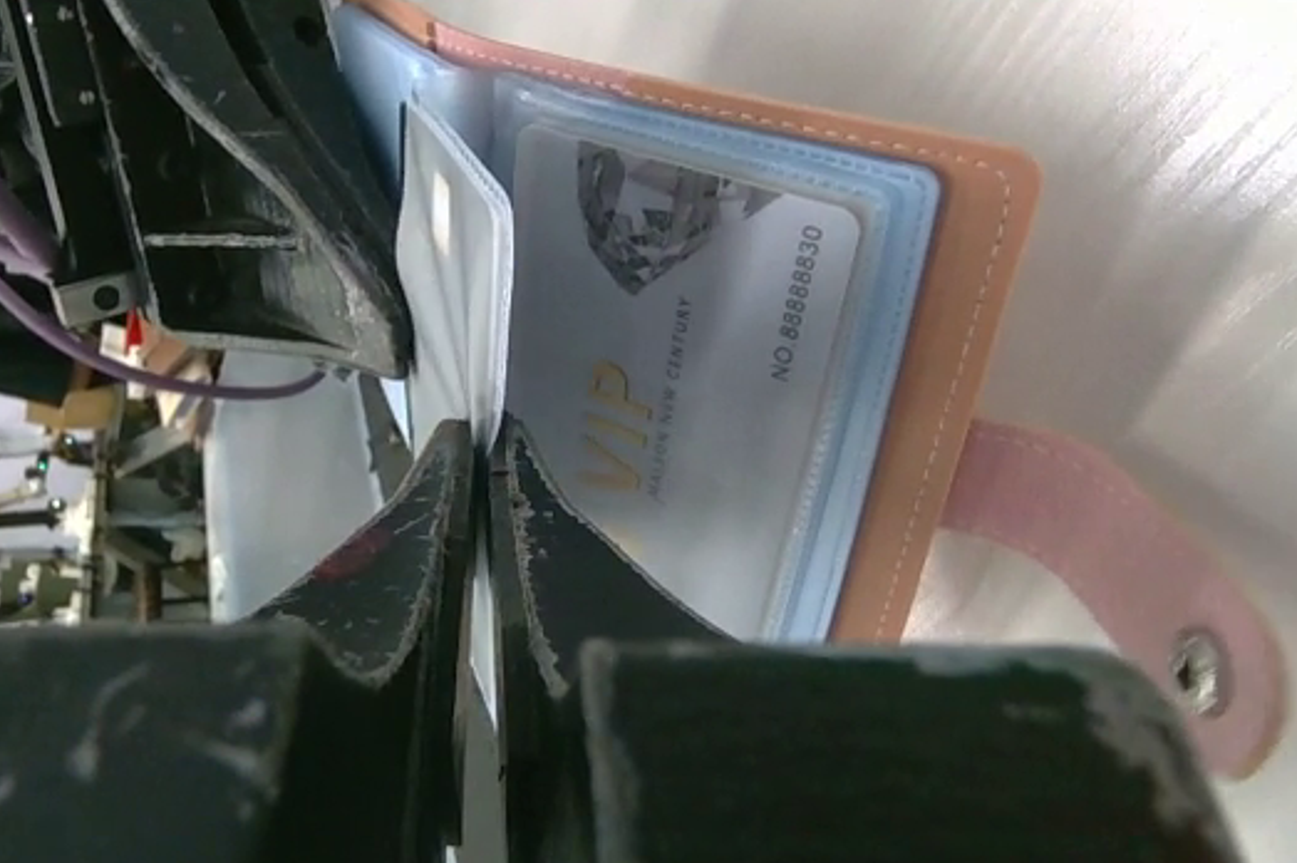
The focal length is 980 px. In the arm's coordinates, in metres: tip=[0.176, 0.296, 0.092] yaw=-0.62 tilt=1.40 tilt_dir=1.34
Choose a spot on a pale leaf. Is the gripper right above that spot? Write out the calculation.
Pale leaf: at (460, 264)
Where the gripper would land: (611, 448)
Gap right in the picture: about 0.011 m (measured in the arm's xy plane; from this camera angle, the point appears left of the landing spot)
Gap up in the picture: about 0.024 m
Picture right, in the arm's axes = (cos(yaw), sin(yaw)) = (cos(-0.62), sin(-0.62)) = (0.814, -0.581)
Picture up, in the arm's axes = (-sin(yaw), cos(yaw)) = (0.581, 0.814)
Move = gap right * picture right + gap up * picture up = 0.011 * (0.814, -0.581) + 0.024 * (0.581, 0.814) = (0.023, 0.013) m
Target = tip + move = (0.176, 0.296) + (0.023, 0.013) = (0.199, 0.309) m
Length of the move = sqrt(0.023^2 + 0.013^2) = 0.026 m
Lined up (within 0.02 m)? 0.026 >= 0.02, so no
